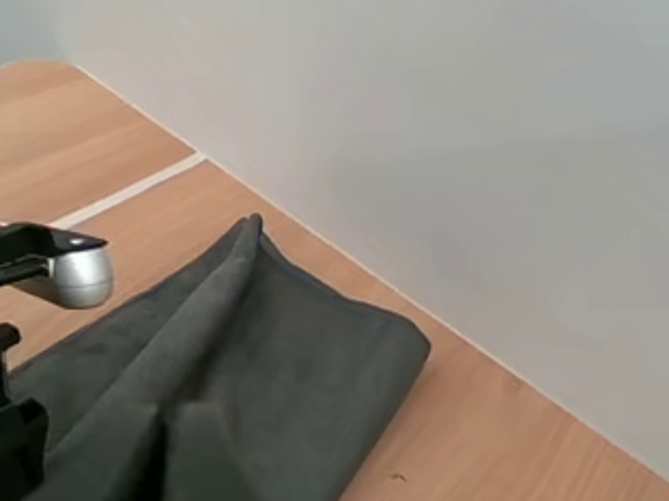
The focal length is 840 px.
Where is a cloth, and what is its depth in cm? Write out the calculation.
Location: (306, 368)
Edge pixels: (108, 316), (348, 480)
Apparent size = √((348 - 108)² + (480 - 316)²) = 291 px
Actual size ≈ 19.8 cm
Depth = focal length · actual size / apparent size = 840 · 19.8 / 291 = 57.2 cm
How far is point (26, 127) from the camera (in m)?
0.741
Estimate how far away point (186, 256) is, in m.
0.654
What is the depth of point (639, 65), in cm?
48.5
